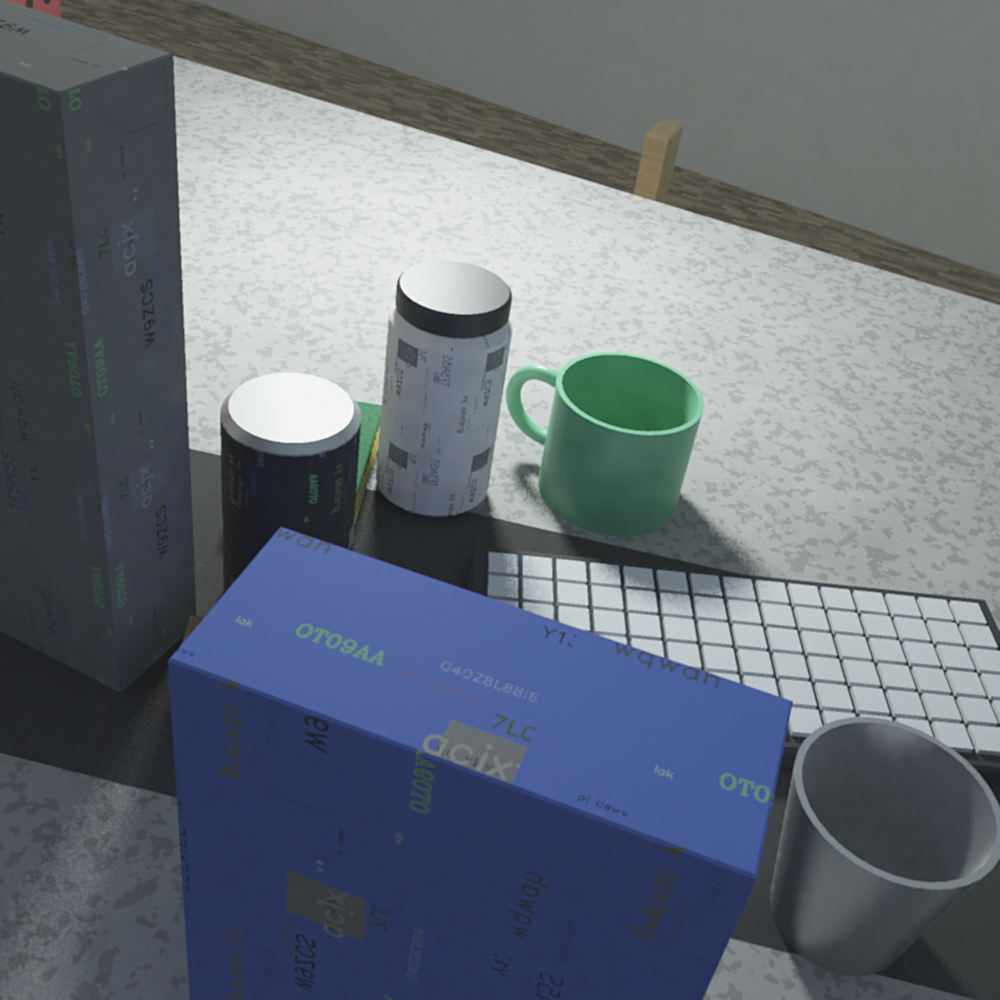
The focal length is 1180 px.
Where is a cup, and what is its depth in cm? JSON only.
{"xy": [887, 825], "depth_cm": 51.8}
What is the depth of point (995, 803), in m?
0.471
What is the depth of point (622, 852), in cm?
29.0
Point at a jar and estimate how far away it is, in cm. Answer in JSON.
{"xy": [443, 386], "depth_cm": 63.5}
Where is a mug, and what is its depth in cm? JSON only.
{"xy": [605, 458], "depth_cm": 67.4}
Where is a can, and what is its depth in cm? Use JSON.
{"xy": [286, 465], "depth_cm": 53.6}
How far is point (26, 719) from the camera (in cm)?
54.4
